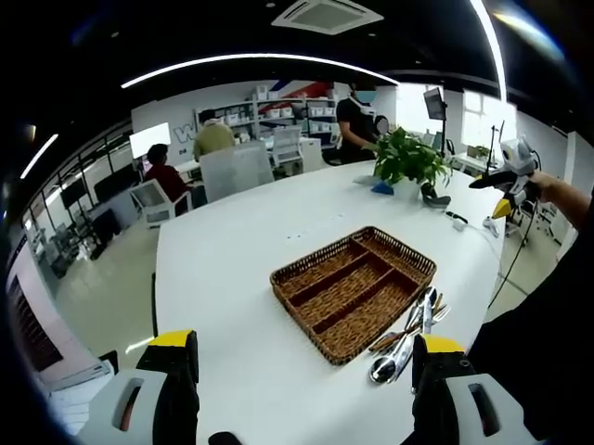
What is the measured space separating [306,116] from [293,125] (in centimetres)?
176.2

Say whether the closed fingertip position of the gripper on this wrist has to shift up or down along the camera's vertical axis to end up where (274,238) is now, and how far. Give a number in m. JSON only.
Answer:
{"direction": "up", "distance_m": 0.060}

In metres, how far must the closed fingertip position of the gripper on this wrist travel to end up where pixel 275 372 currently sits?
0.268

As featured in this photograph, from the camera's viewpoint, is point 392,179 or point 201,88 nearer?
point 392,179

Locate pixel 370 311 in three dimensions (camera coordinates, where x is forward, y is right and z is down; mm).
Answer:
(397, 136, 152)

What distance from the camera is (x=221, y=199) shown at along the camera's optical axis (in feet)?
3.292

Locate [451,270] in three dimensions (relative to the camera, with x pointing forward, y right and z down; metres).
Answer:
(0.468, 0.426, 0.086)

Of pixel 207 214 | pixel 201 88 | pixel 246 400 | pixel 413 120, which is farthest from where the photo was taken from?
pixel 413 120

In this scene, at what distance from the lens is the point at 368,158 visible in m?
1.576

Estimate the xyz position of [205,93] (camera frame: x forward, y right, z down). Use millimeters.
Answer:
(3410, -2618, -3779)

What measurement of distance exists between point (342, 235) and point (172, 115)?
212.72 inches

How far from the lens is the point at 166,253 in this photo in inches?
24.65

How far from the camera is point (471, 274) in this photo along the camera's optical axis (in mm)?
438

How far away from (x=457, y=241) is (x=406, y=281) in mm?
364

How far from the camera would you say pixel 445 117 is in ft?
4.354

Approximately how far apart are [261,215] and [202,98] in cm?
506.6

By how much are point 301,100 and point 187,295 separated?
18.939 ft

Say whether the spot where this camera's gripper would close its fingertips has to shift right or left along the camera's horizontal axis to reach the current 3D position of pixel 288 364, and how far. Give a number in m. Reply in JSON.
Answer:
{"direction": "left", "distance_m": 0.035}

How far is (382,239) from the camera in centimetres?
56.5

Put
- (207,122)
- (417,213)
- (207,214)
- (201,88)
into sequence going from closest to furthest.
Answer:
(417,213)
(207,214)
(207,122)
(201,88)

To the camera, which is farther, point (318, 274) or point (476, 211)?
point (476, 211)

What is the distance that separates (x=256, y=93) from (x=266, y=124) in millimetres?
1000

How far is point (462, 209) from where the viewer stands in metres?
0.774

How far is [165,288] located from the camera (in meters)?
0.477

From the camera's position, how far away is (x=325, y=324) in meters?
0.361

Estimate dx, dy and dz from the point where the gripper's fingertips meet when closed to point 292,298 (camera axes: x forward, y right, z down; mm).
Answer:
(277, -30, 69)

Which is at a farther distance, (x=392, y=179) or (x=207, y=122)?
(x=207, y=122)
